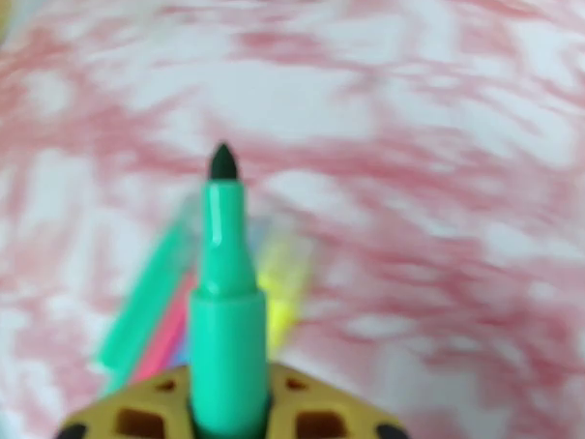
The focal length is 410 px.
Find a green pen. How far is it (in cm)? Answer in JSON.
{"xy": [228, 307], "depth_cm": 6.4}
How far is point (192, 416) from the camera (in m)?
0.066
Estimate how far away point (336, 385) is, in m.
0.177
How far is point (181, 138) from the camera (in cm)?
27.7
